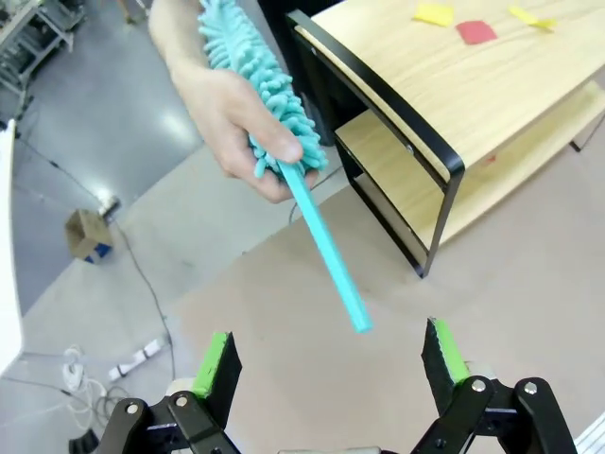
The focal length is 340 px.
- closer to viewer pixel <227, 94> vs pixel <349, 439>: Pixel <227, 94>.
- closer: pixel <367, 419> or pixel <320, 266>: Pixel <367, 419>.
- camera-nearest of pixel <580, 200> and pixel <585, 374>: Pixel <585, 374>.
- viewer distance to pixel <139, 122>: 204.0 cm.
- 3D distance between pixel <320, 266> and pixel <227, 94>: 35.7 cm.
